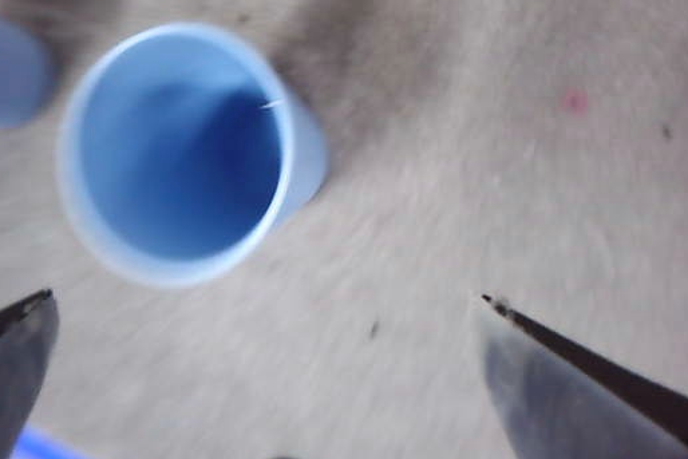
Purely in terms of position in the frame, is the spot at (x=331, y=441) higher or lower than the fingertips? Lower.
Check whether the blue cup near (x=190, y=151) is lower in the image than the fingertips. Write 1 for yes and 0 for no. 0.
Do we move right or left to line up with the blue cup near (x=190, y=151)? Left.
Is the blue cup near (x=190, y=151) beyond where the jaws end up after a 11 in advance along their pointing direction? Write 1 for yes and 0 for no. 0
